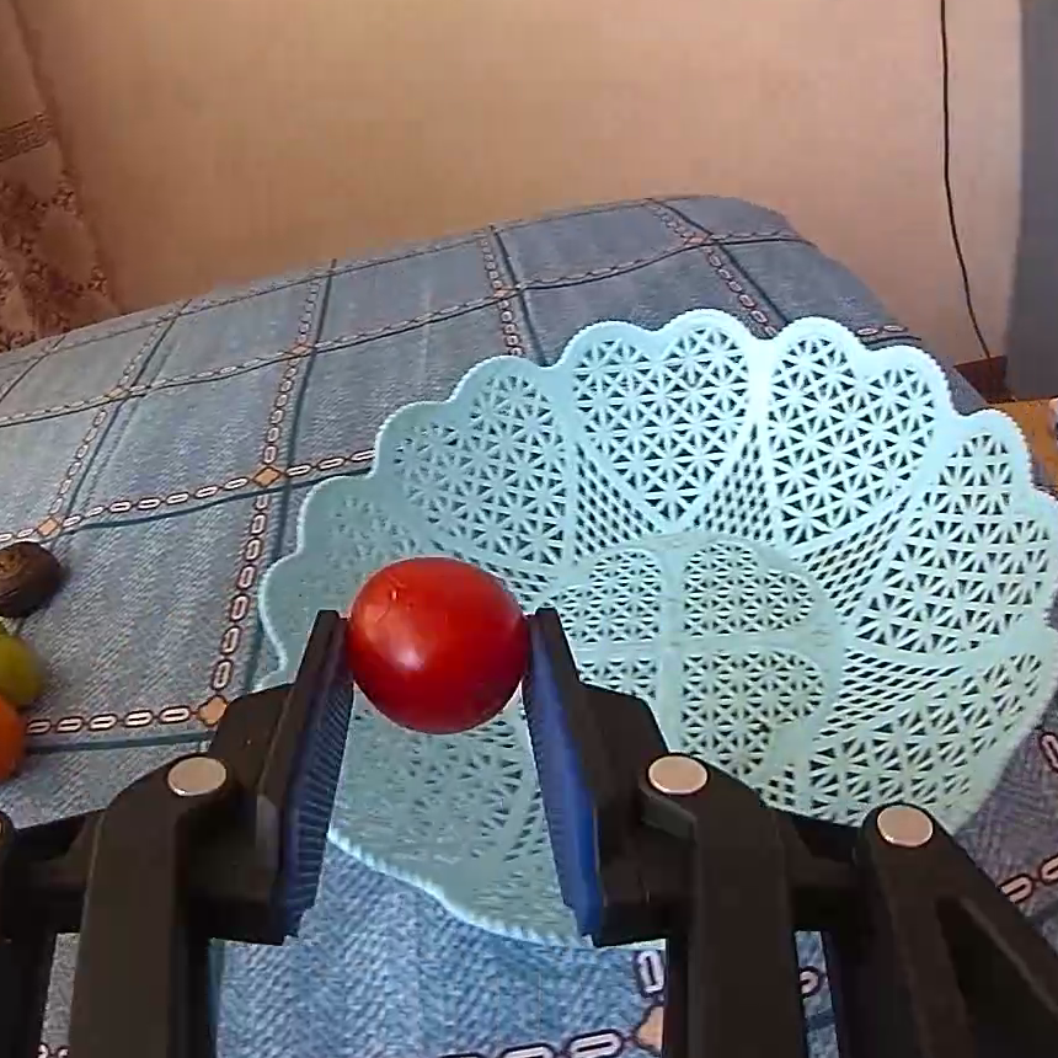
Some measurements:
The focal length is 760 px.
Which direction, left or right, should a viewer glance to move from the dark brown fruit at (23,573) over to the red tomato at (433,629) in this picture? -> Right
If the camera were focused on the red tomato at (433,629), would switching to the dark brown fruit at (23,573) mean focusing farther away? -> Yes
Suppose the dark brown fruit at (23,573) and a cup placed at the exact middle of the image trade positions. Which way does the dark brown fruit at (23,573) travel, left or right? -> Right
